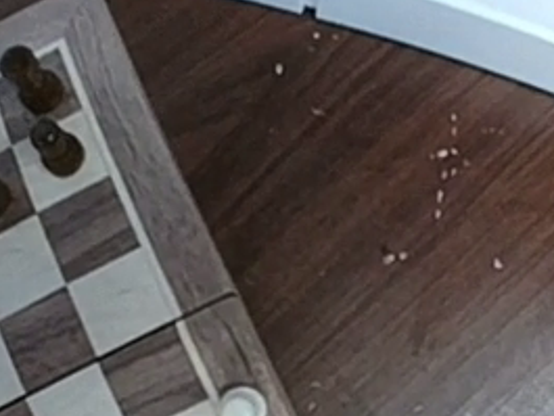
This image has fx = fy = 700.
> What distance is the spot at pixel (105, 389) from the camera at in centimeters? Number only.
23.7
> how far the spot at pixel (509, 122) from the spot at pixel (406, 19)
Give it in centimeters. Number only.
6.1
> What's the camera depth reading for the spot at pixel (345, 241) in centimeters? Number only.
27.3
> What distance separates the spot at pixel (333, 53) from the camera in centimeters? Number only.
29.2
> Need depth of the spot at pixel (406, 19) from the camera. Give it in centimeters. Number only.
27.3
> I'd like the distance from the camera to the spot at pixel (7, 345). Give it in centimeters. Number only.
24.1
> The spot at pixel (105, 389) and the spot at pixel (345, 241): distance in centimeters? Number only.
10.7
